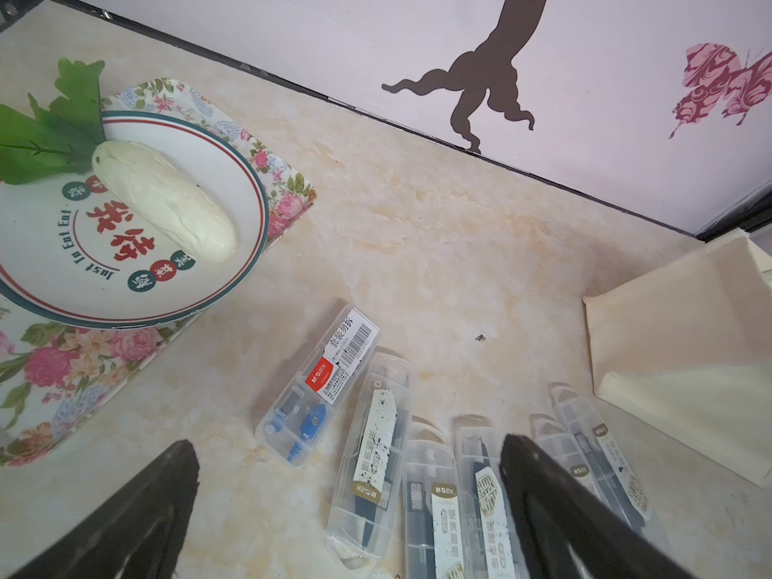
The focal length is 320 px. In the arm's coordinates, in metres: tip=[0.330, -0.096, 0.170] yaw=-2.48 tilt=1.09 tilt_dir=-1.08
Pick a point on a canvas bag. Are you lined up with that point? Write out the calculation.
Canvas bag: pixel (691, 351)
Going straight down, the gripper lands at: (273, 489)
Gap right in the picture ~ 0.359 m
Gap up in the picture ~ 0.102 m
Picture right, in the arm's axes = (cos(yaw), sin(yaw)) = (cos(-2.48), sin(-2.48)) = (-0.789, -0.614)
Picture up, in the arm's axes = (-sin(yaw), cos(yaw)) = (0.614, -0.789)
Move = gap right * picture right + gap up * picture up = 0.359 * (-0.789, -0.614) + 0.102 * (0.614, -0.789) = (-0.221, -0.301) m
Target = tip + move = (0.330, -0.096) + (-0.221, -0.301) = (0.109, -0.397) m
Length of the move = sqrt((-0.221)**2 + (-0.301)**2) = 0.373 m
Lined up (within 0.02 m)? 0.373 >= 0.02, so no
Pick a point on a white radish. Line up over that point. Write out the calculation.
White radish: pixel (165, 200)
Going straight down, the gripper lands at: (273, 489)
Gap right in the picture ~ -0.106 m
Gap up in the picture ~ 0.164 m
Picture right, in the arm's axes = (cos(yaw), sin(yaw)) = (cos(-2.48), sin(-2.48)) = (-0.789, -0.614)
Picture up, in the arm's axes = (-sin(yaw), cos(yaw)) = (0.614, -0.789)
Move = gap right * picture right + gap up * picture up = -0.106 * (-0.789, -0.614) + 0.164 * (0.614, -0.789) = (0.184, -0.064) m
Target = tip + move = (0.330, -0.096) + (0.184, -0.064) = (0.514, -0.160) m
Length of the move = sqrt(0.184**2 + (-0.064)**2) = 0.195 m
Lined up to begin with (within 0.02 m)? 0.195 >= 0.02, so no
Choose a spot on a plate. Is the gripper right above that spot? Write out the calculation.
Plate: pixel (45, 261)
Going straight down, the gripper lands at: (273, 489)
Gap right in the picture ~ -0.177 m
Gap up in the picture ~ 0.125 m
Picture right, in the arm's axes = (cos(yaw), sin(yaw)) = (cos(-2.48), sin(-2.48)) = (-0.789, -0.614)
Picture up, in the arm's axes = (-sin(yaw), cos(yaw)) = (0.614, -0.789)
Move = gap right * picture right + gap up * picture up = -0.177 * (-0.789, -0.614) + 0.125 * (0.614, -0.789) = (0.216, 0.010) m
Target = tip + move = (0.330, -0.096) + (0.216, 0.010) = (0.546, -0.086) m
Length of the move = sqrt(0.216**2 + 0.010**2) = 0.216 m
Lined up (within 0.02 m)? 0.216 >= 0.02, so no
